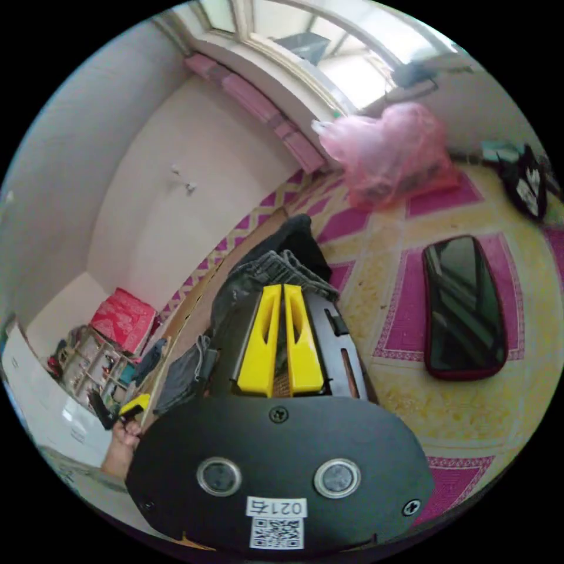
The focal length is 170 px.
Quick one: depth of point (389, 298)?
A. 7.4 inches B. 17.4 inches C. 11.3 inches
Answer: C
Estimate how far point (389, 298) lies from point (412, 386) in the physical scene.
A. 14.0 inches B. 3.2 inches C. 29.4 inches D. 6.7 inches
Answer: D
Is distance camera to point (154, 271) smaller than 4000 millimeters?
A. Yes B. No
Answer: A
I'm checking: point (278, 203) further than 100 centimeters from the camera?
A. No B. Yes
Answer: B
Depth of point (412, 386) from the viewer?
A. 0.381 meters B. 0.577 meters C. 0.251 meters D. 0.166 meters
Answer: D
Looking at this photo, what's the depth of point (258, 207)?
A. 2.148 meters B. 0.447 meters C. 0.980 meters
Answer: A
